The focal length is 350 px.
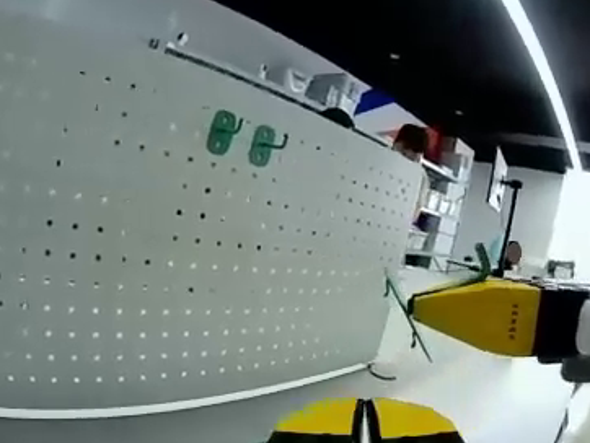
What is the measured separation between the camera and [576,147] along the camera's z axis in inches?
133.86

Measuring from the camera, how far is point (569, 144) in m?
3.358

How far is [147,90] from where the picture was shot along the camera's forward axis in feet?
0.919

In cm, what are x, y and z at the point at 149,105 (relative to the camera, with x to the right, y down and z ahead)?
(-13.7, -10.5, 28.5)

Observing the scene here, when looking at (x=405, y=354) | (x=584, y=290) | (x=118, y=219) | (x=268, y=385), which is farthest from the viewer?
(x=405, y=354)

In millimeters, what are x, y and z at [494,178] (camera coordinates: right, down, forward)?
(1248, -288, 1911)

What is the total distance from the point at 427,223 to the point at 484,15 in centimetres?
263.6

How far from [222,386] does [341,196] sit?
292 mm

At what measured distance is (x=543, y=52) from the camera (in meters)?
1.920

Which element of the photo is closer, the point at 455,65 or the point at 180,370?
the point at 180,370

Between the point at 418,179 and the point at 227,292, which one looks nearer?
the point at 227,292

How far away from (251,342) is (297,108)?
285 millimetres

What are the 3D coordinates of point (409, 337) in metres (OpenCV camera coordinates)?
(0.272, 0.284, 0.769)

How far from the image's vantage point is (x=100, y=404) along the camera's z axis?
0.959ft

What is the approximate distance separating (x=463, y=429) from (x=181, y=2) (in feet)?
10.520

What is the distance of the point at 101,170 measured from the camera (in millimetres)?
272

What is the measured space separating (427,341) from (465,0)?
2.583m

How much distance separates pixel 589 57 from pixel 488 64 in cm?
107.4

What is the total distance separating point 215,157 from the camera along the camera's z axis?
1.108 ft

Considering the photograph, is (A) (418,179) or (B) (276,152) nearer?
(B) (276,152)

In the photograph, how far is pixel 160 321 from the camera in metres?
0.330

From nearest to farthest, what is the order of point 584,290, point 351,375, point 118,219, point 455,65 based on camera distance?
point 584,290 → point 118,219 → point 351,375 → point 455,65

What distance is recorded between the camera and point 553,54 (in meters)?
2.189
